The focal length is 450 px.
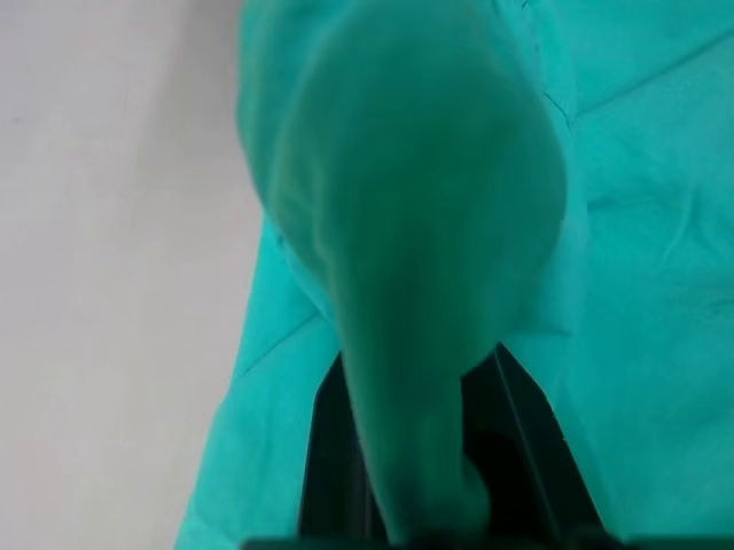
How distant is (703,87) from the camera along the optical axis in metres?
0.124

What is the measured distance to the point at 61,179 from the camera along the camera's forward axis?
7.97 inches

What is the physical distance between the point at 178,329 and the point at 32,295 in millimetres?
75

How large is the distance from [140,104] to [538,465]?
22.0 cm

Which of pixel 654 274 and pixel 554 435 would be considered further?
pixel 654 274

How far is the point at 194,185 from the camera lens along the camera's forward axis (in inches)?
7.20

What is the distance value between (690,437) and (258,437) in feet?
0.317

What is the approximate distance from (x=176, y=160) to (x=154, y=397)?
9.8 centimetres

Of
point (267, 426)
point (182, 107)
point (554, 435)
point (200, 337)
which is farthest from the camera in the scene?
point (182, 107)

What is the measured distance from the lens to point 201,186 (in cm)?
18.2

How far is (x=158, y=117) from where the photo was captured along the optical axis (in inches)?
7.87

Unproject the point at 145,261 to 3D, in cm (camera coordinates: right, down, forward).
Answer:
(-8.7, -0.6, 17.7)

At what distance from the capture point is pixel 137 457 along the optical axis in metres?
0.152

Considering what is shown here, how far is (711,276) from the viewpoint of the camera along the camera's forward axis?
0.353 ft

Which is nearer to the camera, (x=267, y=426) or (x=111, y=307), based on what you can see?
(x=267, y=426)

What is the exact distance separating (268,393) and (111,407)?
3.55 inches

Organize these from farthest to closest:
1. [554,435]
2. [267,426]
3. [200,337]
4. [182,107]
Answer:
[182,107], [200,337], [267,426], [554,435]

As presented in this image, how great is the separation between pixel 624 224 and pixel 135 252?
17.2 centimetres

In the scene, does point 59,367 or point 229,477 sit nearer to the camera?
point 229,477

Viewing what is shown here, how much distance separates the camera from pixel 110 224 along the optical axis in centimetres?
18.7

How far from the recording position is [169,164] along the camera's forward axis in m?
0.190

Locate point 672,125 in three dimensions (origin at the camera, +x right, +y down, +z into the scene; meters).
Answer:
(0.083, -0.041, 0.119)

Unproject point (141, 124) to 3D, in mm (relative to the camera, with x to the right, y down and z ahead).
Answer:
(-101, -69, 201)
